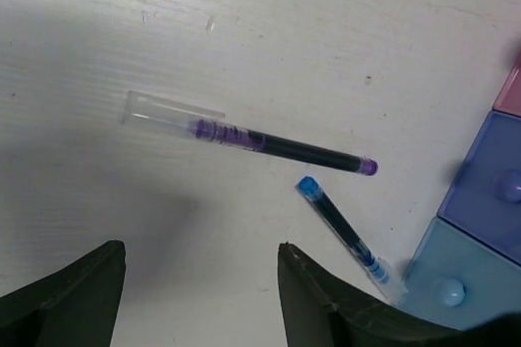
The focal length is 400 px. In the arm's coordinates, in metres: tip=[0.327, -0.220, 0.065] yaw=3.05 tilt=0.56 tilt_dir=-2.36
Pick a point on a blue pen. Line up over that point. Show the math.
Blue pen: pixel (378, 270)
Spot straight below the gripper: (163, 195)
Offset right in the picture ≈ 0.143 m
Offset up in the picture ≈ -0.076 m
Picture right, in the arm's axes = (cos(yaw), sin(yaw)) = (cos(3.05), sin(3.05)) = (-0.996, 0.091)
Picture up, in the arm's axes = (-sin(yaw), cos(yaw)) = (-0.091, -0.996)
Move = offset right × picture right + offset up × picture up = 0.143 × (-0.996, 0.091) + (-0.076) × (-0.091, -0.996) = (-0.136, 0.089) m
New position = tip + move = (0.327, -0.220) + (-0.136, 0.089) = (0.191, -0.131) m
Length of the move = √((-0.136)² + 0.089²) = 0.163 m
Lined up already (within 0.02 m)? 0.163 ≥ 0.02, so no
